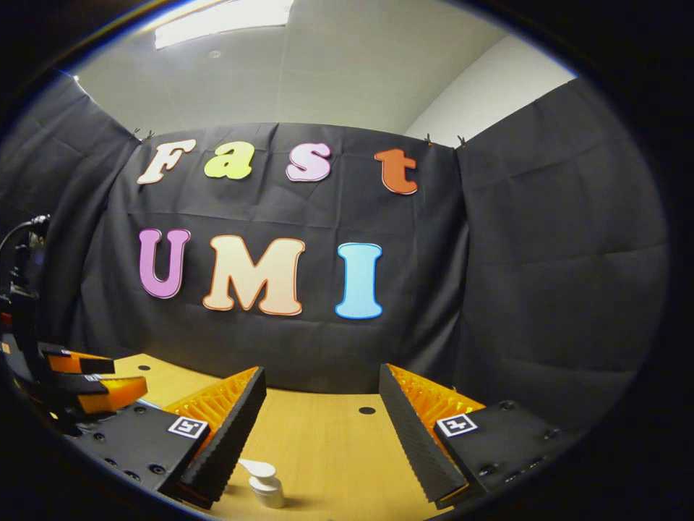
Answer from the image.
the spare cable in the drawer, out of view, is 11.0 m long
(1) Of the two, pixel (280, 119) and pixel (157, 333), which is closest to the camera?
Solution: pixel (157, 333)
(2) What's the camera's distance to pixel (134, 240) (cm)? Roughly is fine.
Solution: 71 centimetres
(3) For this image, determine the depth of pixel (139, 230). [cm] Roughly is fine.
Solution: 72 centimetres
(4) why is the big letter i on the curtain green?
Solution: it's actually blue, not green.
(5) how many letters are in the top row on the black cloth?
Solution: there are four letters in the top row.
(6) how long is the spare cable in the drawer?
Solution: 11.0 m
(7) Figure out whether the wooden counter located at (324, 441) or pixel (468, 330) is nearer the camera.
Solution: the wooden counter located at (324, 441)
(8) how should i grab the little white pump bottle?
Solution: gently around its body, keeping it upright
